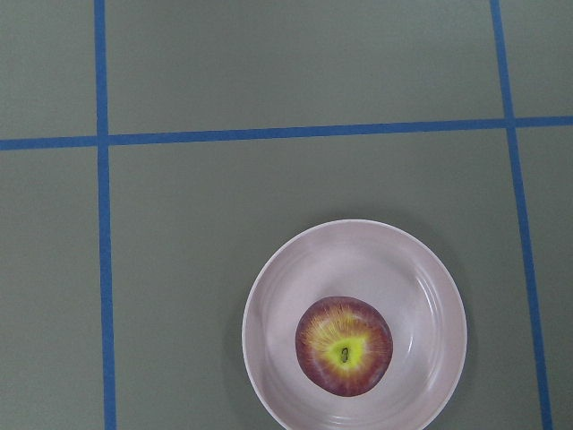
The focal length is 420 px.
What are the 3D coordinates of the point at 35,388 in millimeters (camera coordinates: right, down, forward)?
(-224, 153, 369)

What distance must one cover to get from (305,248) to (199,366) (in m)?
0.146

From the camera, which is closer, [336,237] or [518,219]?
[336,237]

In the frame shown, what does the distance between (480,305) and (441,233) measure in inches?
3.09

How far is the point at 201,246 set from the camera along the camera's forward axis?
1.287 feet

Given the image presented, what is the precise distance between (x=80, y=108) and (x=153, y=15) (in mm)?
117

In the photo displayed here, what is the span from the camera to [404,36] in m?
0.429

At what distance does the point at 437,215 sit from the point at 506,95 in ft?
0.487

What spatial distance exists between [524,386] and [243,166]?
1.132ft

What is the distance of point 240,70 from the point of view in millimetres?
413

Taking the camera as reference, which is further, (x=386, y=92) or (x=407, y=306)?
(x=386, y=92)

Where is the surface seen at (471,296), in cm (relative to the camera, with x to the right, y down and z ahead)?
(18.0, 7.7, 40.5)

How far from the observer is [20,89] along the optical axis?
395 millimetres

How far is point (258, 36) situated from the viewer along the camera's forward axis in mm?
418

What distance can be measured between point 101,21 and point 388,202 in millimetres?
333

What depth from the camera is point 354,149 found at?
41.3cm

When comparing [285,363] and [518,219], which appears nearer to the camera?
[285,363]

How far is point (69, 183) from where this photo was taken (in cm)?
39.0

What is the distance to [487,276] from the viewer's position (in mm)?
408

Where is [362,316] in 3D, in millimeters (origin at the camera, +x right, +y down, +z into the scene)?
(59, 78, 325)

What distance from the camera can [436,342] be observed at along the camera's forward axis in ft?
1.280
